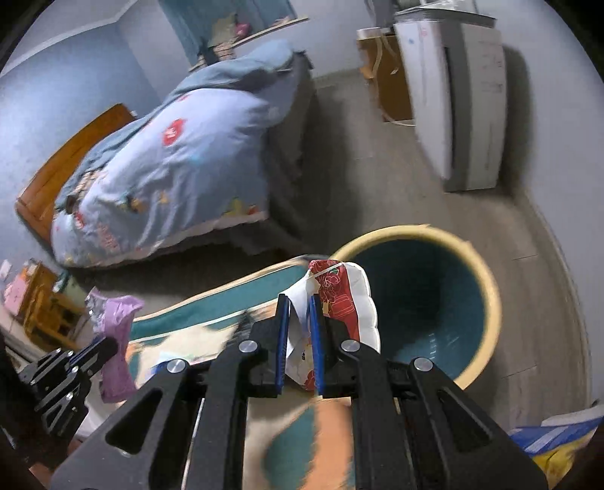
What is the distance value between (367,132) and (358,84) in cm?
119.5

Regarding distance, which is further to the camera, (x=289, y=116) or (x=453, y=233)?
(x=289, y=116)

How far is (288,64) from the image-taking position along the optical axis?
788mm

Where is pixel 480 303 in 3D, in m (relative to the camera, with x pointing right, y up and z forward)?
(0.246, -0.077, 0.236)

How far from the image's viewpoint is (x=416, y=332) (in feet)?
1.434

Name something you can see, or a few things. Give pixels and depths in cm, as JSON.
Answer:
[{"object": "white-and-red packet", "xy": [339, 297], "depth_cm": 13.9}]

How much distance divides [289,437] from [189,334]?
10.62 inches

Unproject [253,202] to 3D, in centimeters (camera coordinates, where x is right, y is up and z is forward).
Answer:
(-8.5, 8.2, 42.2)

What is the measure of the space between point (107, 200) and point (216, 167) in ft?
1.882

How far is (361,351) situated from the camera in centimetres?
7.5

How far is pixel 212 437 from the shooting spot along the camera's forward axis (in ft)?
0.129

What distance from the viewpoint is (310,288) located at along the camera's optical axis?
13.6 cm

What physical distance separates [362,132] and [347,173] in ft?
1.294

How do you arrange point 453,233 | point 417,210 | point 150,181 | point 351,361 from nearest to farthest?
point 351,361 → point 150,181 → point 453,233 → point 417,210

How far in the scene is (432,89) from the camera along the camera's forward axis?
1.552 feet

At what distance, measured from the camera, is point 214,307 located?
0.405 meters

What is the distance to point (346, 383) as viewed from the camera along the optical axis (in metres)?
0.065

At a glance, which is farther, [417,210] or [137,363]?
[417,210]
